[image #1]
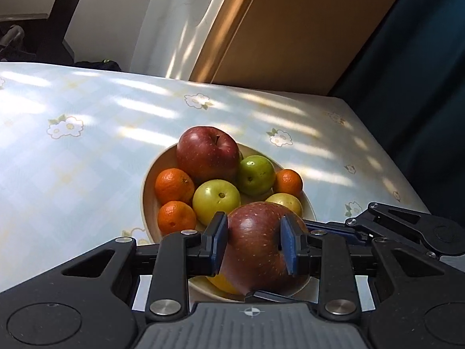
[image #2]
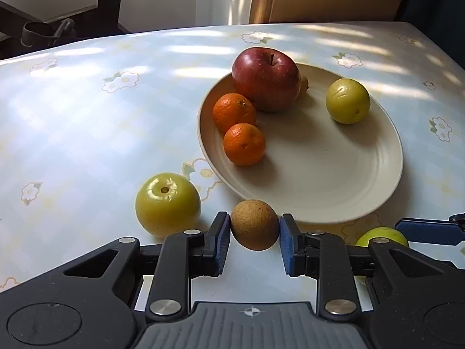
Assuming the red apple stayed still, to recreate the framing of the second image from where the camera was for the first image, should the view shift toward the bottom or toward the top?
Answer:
Toward the bottom.
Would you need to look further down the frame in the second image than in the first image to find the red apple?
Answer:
No.
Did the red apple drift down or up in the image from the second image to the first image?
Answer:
Down.
